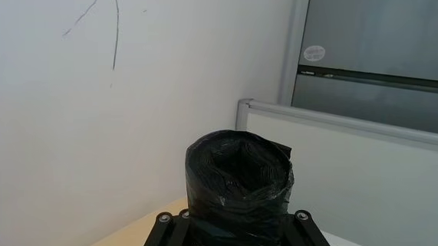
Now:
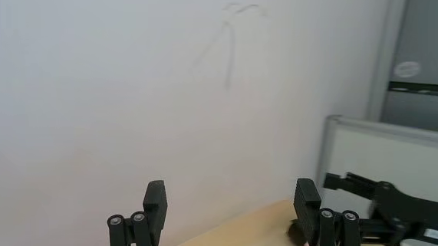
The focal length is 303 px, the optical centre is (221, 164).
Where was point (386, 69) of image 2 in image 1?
[295, 52]
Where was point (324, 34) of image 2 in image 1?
[231, 9]
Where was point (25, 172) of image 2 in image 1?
out of view
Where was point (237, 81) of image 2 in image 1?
[127, 57]
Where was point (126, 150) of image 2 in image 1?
out of view
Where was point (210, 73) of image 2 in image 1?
[89, 45]
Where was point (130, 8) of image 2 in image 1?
out of view
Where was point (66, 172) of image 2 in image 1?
out of view
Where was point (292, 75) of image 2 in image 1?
[197, 53]
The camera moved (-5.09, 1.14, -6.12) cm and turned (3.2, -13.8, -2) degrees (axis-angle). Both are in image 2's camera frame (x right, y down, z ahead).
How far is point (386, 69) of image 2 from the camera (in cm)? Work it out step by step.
Same point in image 1: (295, 52)
Lens distortion: small
Corrected for the turn = (295, 52) rotated by (-3.2, 13.8, 2) degrees = (381, 65)
Shift in x = 381 - 386 = -5 px, too small to triangulate
Depth ≈ 82.2 cm
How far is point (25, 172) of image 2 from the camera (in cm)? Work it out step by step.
Same point in image 1: out of view, so can't triangulate
Depth ≈ 34.4 cm
